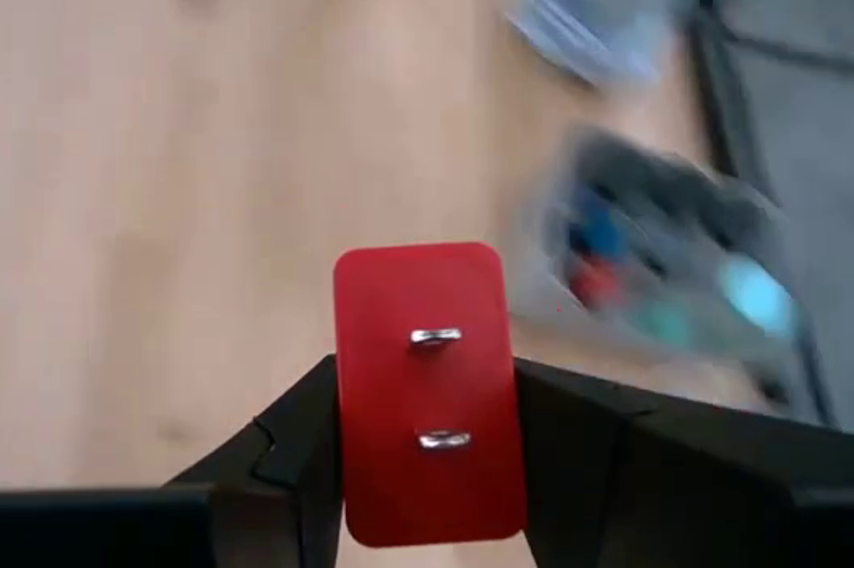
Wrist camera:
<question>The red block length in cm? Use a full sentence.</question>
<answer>The real-world length of the red block comes to approximately 4.7 cm.</answer>
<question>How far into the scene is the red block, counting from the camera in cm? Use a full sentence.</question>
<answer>The camera is separated from the red block by 8.3 cm.</answer>
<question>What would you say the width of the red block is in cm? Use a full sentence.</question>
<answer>The red block is roughly 2.9 cm across.</answer>
